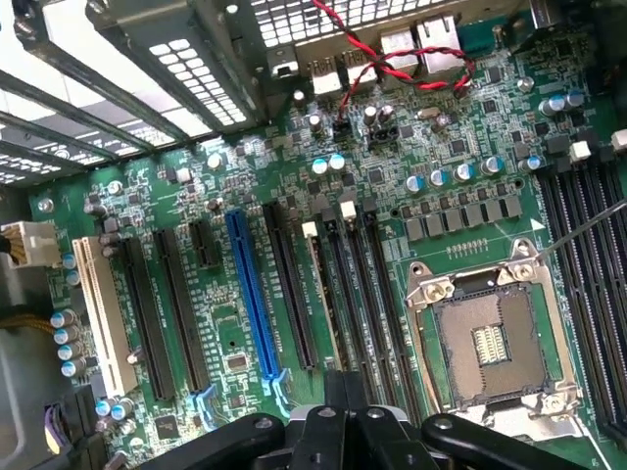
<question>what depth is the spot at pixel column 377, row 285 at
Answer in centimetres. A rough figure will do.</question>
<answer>20</answer>
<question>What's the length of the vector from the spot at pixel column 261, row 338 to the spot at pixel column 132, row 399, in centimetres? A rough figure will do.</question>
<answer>8</answer>
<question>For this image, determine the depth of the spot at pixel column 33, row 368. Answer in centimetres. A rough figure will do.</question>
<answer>20</answer>
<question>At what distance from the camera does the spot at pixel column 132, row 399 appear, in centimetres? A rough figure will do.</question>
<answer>21</answer>
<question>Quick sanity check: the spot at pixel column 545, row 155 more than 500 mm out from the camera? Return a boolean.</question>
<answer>False</answer>
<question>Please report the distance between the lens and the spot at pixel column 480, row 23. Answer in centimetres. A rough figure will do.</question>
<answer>19</answer>
